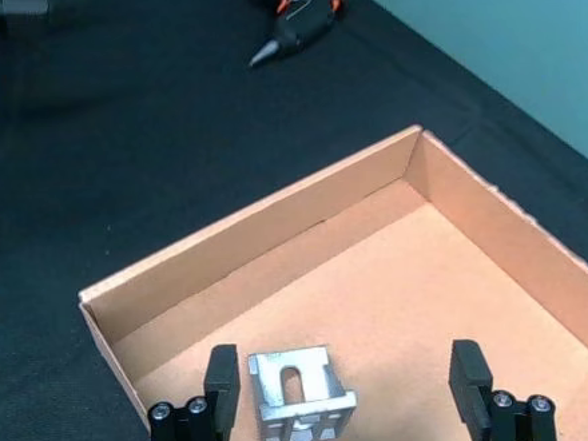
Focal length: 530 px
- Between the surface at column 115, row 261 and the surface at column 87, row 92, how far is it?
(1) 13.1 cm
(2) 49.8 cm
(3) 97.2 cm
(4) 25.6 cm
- 1
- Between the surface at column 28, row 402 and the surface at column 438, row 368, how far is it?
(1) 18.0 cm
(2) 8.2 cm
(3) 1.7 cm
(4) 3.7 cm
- 1
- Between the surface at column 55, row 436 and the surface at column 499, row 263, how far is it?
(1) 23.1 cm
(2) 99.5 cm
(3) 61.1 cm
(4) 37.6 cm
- 1
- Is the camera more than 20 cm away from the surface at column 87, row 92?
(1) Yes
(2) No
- 1
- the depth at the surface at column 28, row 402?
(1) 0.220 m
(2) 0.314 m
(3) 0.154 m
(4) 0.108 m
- 1
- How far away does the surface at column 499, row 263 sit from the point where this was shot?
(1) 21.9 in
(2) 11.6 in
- 2
